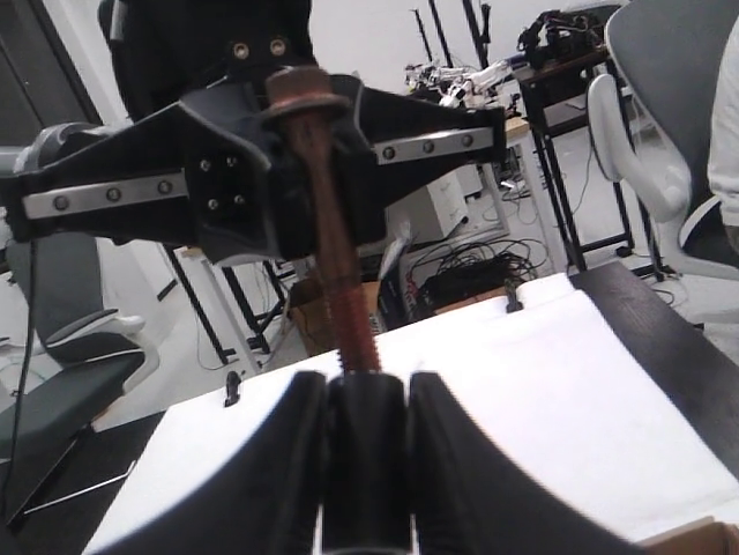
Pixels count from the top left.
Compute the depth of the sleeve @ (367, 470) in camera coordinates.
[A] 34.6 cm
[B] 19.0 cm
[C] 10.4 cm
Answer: C
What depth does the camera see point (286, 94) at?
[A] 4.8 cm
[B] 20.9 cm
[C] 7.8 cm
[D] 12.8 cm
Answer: D
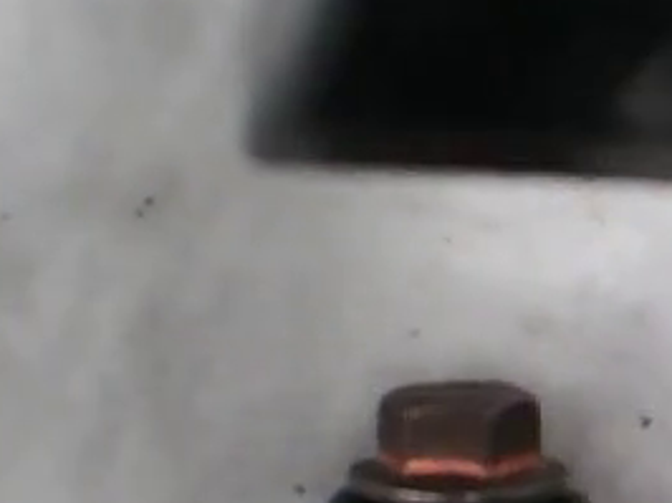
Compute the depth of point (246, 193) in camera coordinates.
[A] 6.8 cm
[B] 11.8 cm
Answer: B
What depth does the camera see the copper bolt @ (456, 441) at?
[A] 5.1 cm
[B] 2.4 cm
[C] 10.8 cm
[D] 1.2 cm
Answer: C
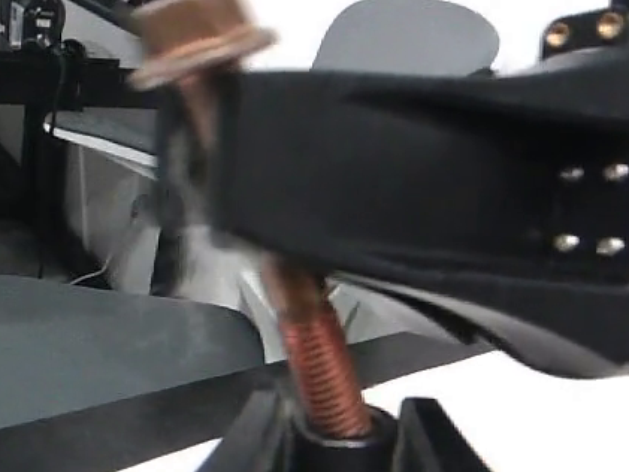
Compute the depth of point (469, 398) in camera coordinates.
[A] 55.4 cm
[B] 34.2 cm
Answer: A
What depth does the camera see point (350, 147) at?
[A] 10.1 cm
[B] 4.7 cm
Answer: A
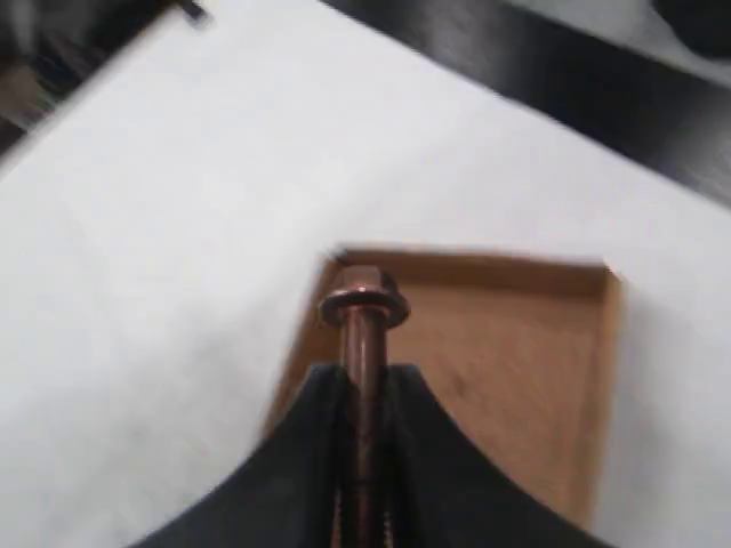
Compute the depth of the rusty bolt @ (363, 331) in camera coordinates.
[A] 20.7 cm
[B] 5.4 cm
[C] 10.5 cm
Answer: C
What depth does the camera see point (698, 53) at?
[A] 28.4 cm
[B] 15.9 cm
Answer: A
